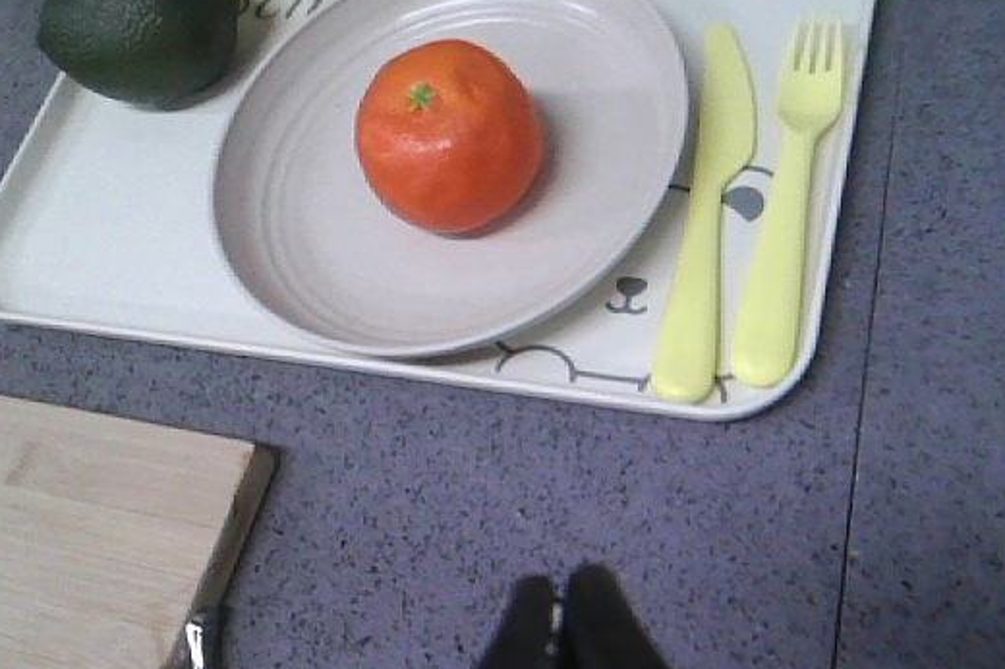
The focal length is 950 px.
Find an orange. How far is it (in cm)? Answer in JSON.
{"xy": [449, 138], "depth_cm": 34.3}
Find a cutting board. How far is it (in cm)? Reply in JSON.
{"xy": [43, 619], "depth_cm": 34.4}
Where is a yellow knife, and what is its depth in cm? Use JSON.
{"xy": [698, 232], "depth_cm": 36.3}
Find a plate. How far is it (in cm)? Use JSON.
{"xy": [584, 192], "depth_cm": 38.7}
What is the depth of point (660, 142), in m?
0.375
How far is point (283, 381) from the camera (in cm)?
38.3
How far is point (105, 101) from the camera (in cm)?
47.7
